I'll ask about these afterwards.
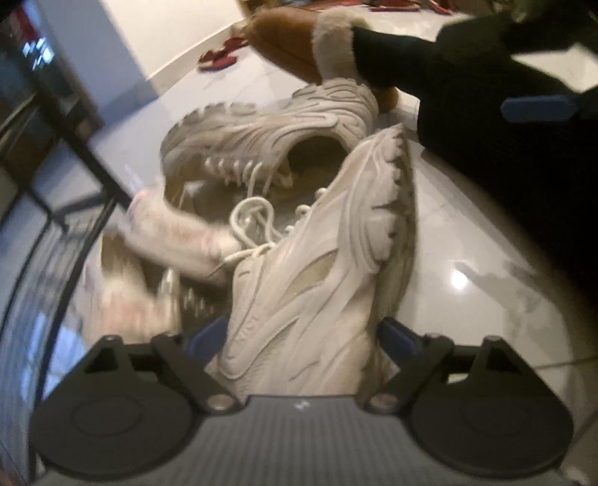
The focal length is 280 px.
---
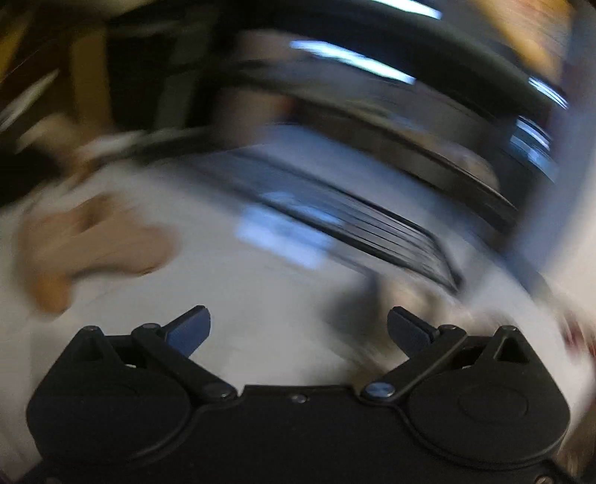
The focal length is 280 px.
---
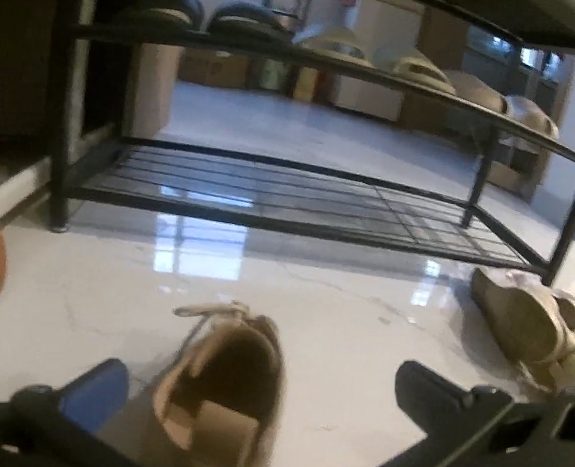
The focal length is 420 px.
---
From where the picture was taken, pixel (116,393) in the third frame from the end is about 5 cm away.
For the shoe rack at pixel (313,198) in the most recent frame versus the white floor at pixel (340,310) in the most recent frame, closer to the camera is the white floor.
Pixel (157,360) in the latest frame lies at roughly 31 cm from the camera.
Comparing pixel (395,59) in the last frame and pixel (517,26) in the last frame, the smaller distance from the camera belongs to pixel (395,59) in the last frame.
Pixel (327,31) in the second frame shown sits 51 cm from the camera.
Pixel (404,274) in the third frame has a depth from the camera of 57 cm.
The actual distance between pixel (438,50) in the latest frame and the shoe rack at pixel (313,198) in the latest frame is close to 240 cm.
